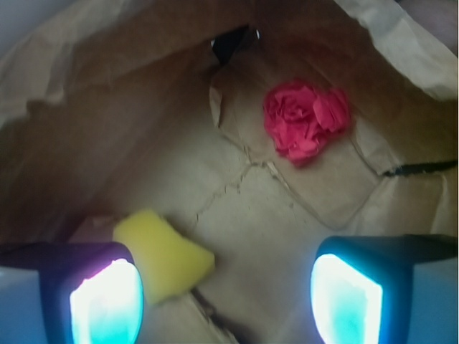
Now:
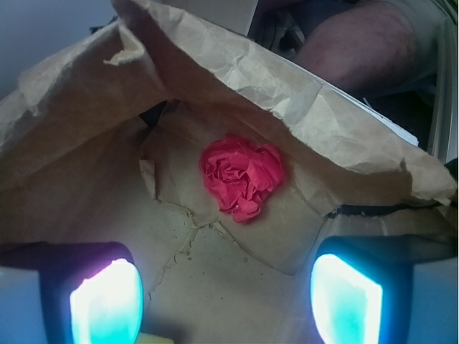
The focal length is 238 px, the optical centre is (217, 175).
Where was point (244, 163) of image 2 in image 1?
[311, 101]
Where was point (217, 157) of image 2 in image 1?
[284, 94]
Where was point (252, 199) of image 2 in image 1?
[312, 139]
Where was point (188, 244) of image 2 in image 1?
[239, 178]
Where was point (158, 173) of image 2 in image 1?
[223, 106]
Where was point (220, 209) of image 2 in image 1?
[276, 149]
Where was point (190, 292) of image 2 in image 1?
[233, 221]
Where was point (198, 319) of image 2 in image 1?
[236, 246]
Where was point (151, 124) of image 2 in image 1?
[223, 61]
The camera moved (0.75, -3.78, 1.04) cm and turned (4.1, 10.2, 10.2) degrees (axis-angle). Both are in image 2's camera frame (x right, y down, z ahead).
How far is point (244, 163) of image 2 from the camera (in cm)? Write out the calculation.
Match in image 1: (311, 101)
Lens distortion: small
With the camera's turn undone = (311, 101) rotated by (-4.1, -10.2, -10.2) degrees = (252, 111)
Shift in y = 111 - 163 = -52 px
Pixels from centre = 111 - 175 = -64 px
Depth = (focal length · move down - pixels from centre · move ahead) / shift = (238 · (-3.78) - (-64) · 1.04) / (-52) = (-899.64 - (-66.56)) / (-52) = -833.08 / (-52) = 16.0 cm
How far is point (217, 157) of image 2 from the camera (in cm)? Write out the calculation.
Match in image 1: (284, 94)
Lens distortion: small
With the camera's turn undone = (284, 94) rotated by (-4.1, -10.2, -10.2) degrees = (226, 108)
Shift in y = 108 - 157 = -49 px
Pixels from centre = 108 - 175 = -67 px
Depth = (focal length · move down - pixels from centre · move ahead) / shift = (238 · (-3.78) - (-67) · 1.04) / (-49) = (-899.64 - (-69.68)) / (-49) = -829.96 / (-49) = 16.9 cm
